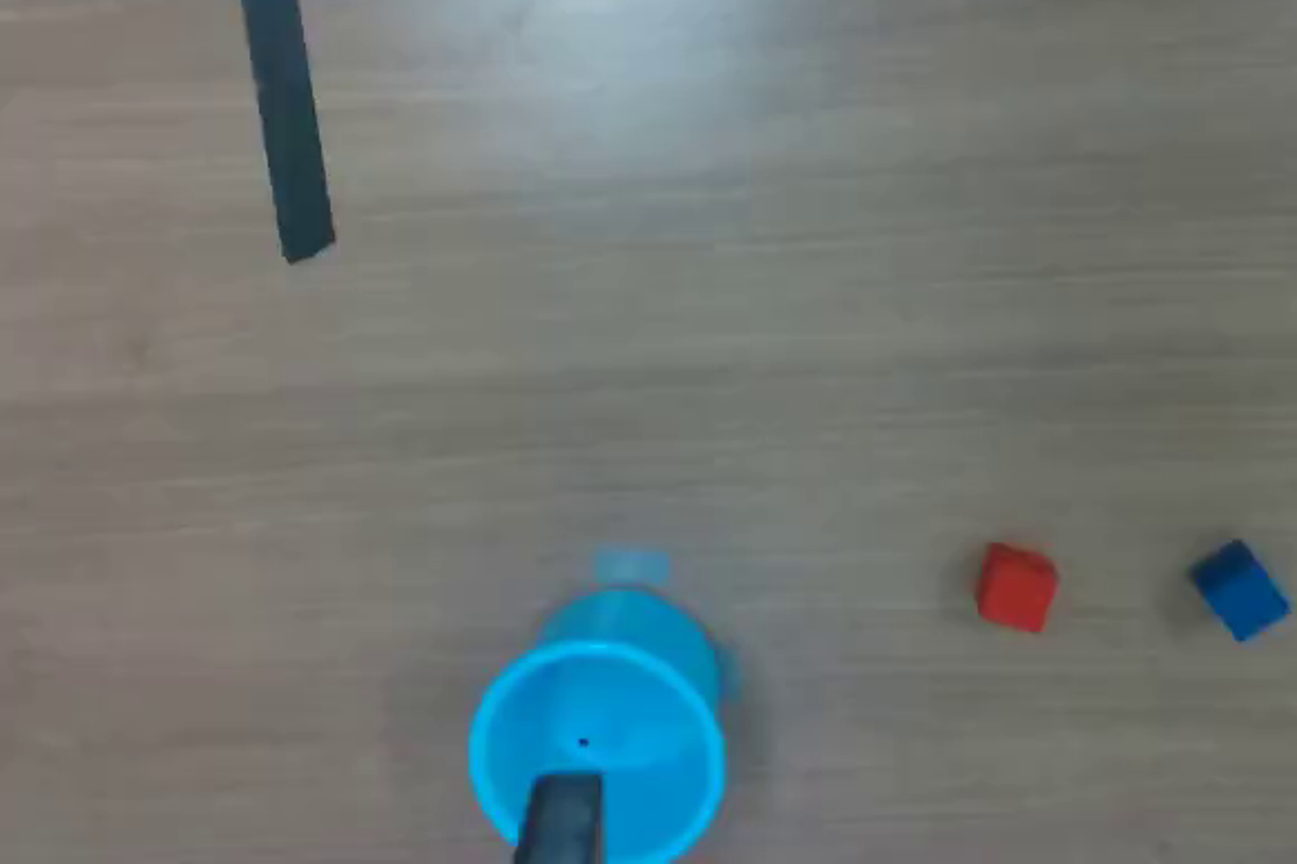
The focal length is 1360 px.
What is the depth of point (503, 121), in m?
0.553
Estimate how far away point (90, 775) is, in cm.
63.3
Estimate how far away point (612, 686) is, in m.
0.593
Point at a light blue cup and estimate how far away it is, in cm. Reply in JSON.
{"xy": [601, 749], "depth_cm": 59.9}
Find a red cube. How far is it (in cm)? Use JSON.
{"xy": [1019, 588], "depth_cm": 54.9}
